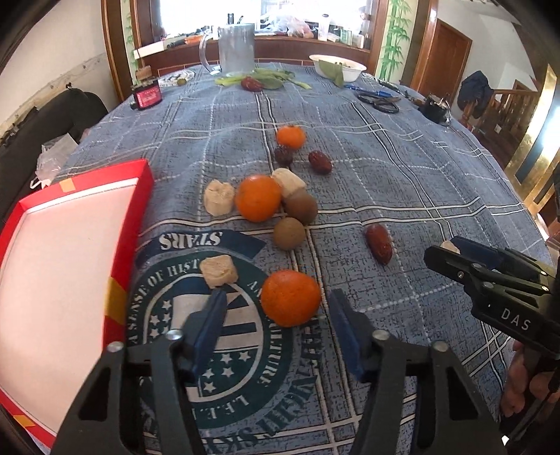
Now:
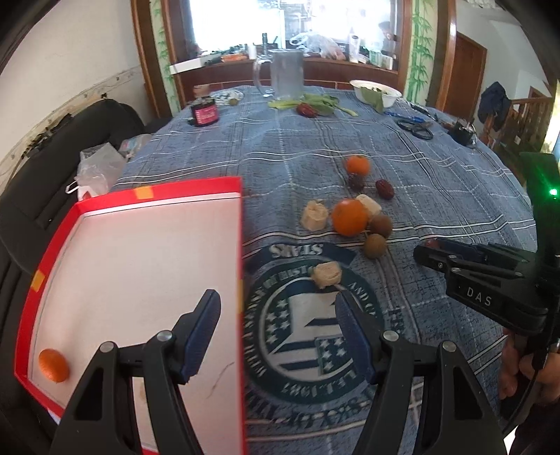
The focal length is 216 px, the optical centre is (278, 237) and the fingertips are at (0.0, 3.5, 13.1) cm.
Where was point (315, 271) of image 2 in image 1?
[201, 267]
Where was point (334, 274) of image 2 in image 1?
[223, 272]
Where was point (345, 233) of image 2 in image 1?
[250, 217]
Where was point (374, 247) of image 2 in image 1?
[286, 235]
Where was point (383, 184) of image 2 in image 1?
[316, 156]
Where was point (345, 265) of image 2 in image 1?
[247, 258]
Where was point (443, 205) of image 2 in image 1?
[400, 182]
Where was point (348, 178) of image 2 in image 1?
[274, 151]
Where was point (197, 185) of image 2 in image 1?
[108, 173]
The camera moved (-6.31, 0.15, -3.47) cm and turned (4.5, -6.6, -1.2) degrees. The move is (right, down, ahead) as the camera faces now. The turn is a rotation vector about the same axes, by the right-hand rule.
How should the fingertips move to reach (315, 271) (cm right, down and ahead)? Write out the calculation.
In image 1: (201, 267)
Lens distortion: small
With the camera's turn undone = (201, 267) rotated by (-4.5, 6.6, 1.2) degrees = (226, 282)
Disparity in x = 226 - 315 = -89 px
Pixels from centre = 226 - 278 = -52 px
Depth = (focal length * move right - pixels from centre * move ahead) / disparity = (216 * (-6.31) - (-52) * (-3.47)) / (-89) = (-1362.96 - 180.44) / (-89) = -1543.4 / (-89) = 17.3 cm
Right of the camera = (x - centre x) * depth / focal length = (315 - 278) * 17.3 / 216 = 3.0 cm
Down from the camera = (y - centre y) * depth / focal length = (271 - 237) * 17.3 / 216 = 2.7 cm
From the fingertips = (right, down, depth) - fingertips = (3.0, 2.7, 17.3) - (0.0, 3.5, 13.1) = (3.0, -0.8, 4.2) cm
Would closing now pinch that exact spot? no
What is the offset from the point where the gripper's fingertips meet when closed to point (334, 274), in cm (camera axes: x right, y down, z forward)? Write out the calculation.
In image 1: (223, 272)
Lens distortion: small
With the camera's turn undone = (223, 272) rotated by (-4.5, 6.6, 1.2) degrees = (247, 288)
Disparity in x = 247 - 334 = -87 px
Pixels from centre = 247 - 278 = -31 px
Depth = (focal length * move right - pixels from centre * move ahead) / disparity = (216 * (-6.31) - (-31) * (-3.47)) / (-87) = (-1362.96 - 107.57) / (-87) = -1470.53 / (-87) = 16.9 cm
Right of the camera ~ 4.6 cm
Down from the camera ~ 3.1 cm
From the fingertips = (right, down, depth) - fingertips = (4.6, 3.1, 16.9) - (0.0, 3.5, 13.1) = (4.6, -0.4, 3.8) cm
Would closing now pinch that exact spot? no
